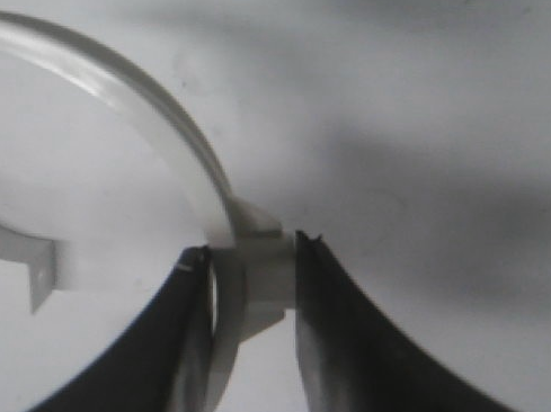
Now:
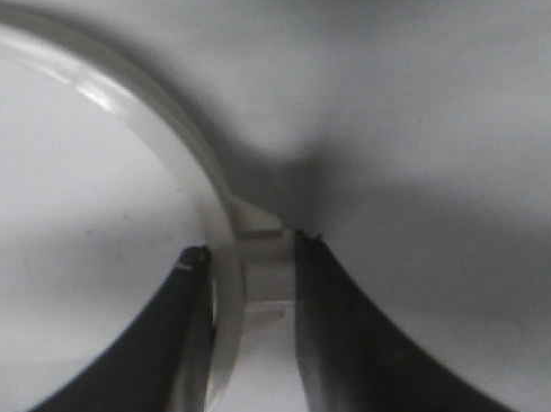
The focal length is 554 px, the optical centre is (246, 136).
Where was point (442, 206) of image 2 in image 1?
[350, 107]
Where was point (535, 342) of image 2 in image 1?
[411, 214]
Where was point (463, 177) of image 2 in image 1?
[365, 88]
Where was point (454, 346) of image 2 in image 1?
[354, 211]
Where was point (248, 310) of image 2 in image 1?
moved
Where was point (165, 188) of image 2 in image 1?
[167, 76]
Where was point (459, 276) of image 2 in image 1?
[359, 159]
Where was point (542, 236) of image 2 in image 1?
[417, 136]
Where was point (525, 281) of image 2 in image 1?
[405, 168]
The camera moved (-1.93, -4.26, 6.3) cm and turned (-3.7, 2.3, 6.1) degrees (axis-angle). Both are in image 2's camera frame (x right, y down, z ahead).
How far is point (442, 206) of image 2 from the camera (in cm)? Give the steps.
Same point in image 1: (350, 107)
Lens distortion: small
With the camera's turn undone = (350, 107) rotated by (3.7, -2.3, -6.1) degrees = (322, 62)
Parallax in y = 62 − 206 = -144 px
Pixels from centre = 62 − 136 = -74 px
Depth = (focal length × move down − pixels from centre × move ahead) ÷ parallax = (554 × (-4.26) − (-74) × 6.3) ÷ (-144) = (-2360.04 − (-466.2)) ÷ (-144) = -1893.84 ÷ (-144) = 13.2 cm
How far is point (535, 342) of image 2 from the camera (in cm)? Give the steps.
Same point in image 1: (411, 214)
Lens distortion: small
With the camera's turn undone = (411, 214) rotated by (3.7, -2.3, -6.1) degrees = (392, 161)
Parallax in y = 161 − 342 = -181 px
Pixels from centre = 161 − 136 = 25 px
Depth = (focal length × move down − pixels from centre × move ahead) ÷ parallax = (554 × (-4.26) − 25 × 6.3) ÷ (-181) = (-2360.04 − 157.5) ÷ (-181) = -2517.54 ÷ (-181) = 13.9 cm
